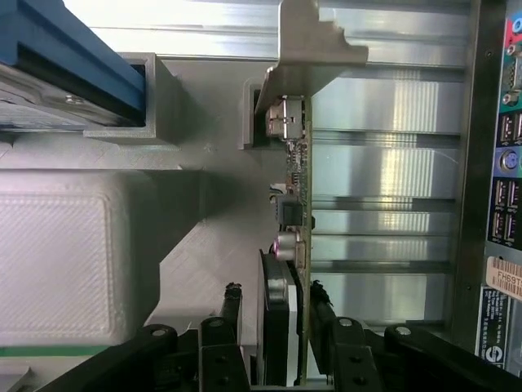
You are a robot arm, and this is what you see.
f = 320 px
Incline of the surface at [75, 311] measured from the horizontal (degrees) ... 2°
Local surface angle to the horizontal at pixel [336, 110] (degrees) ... 0°
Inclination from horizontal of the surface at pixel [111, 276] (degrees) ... 28°
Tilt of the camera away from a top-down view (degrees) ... 6°
